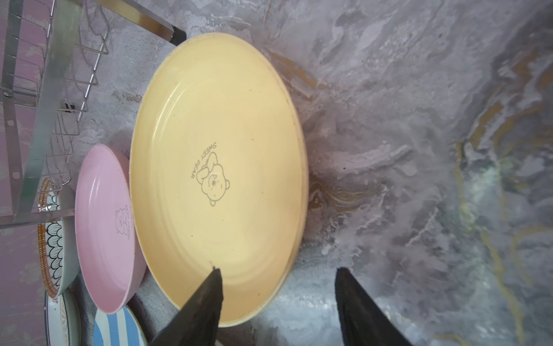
If you faced the camera, which of your ears, left or right, would be nearer to the pink plate at (108, 246)? Right.
Suppose the image were accidentally flipped left-to-right. On which side of centre would the dish rack at (49, 78) then be, right or left? Right.
A person stands in front of the camera, facing it. Which of their hands, left or right, is nearer to the dish rack at (49, 78)? Right.
